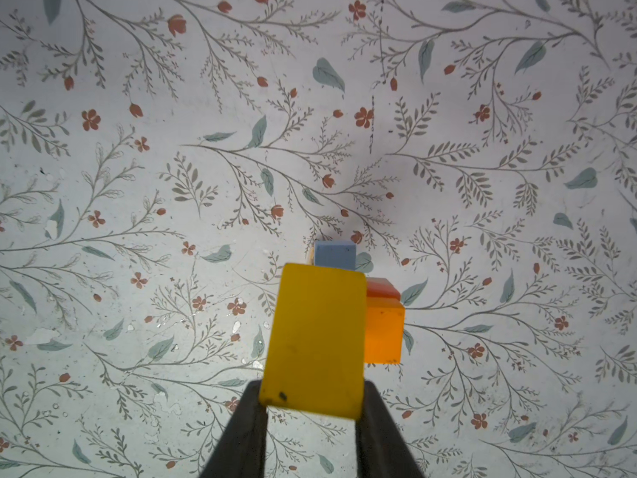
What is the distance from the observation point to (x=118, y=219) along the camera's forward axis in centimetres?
25.2

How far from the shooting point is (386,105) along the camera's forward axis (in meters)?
0.252

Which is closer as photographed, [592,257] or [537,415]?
[592,257]

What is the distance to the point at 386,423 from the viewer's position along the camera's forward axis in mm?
74

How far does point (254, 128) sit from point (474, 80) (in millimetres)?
198

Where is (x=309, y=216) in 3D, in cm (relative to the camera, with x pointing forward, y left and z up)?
(26.3, 0.9, 2.0)

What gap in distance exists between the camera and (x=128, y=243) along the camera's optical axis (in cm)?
25.5

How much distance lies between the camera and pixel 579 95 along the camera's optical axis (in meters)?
0.263

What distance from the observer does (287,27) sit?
0.237 meters

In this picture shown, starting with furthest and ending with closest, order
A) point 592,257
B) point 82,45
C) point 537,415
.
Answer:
point 537,415 → point 592,257 → point 82,45

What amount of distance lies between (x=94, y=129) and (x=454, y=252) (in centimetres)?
34.0

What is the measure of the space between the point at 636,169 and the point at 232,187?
0.381m

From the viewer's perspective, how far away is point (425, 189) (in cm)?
26.6

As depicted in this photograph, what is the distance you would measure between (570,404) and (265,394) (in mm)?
386

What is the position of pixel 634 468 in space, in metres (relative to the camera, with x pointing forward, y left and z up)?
(0.331, -0.353, -0.240)

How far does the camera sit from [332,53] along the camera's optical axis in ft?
0.796

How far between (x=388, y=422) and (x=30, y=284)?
1.100 ft

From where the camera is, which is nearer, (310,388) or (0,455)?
(310,388)

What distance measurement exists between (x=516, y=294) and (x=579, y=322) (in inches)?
2.96

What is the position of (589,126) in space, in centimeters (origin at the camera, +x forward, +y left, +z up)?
(26.8, -25.0, 9.8)

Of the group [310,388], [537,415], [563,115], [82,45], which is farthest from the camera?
[537,415]

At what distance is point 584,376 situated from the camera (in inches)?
12.16

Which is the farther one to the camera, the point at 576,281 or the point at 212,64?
the point at 576,281
